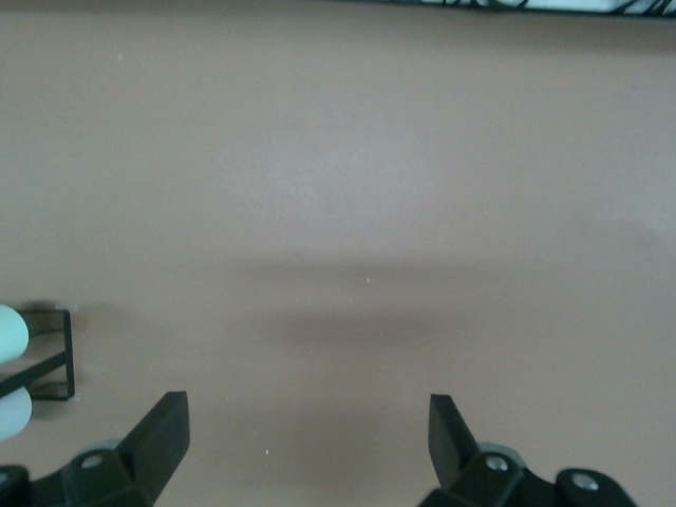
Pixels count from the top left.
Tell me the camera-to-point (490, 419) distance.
61cm

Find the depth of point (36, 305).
58cm

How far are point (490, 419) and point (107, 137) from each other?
68cm

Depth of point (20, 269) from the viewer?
58cm

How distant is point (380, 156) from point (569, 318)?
36cm

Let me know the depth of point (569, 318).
59cm

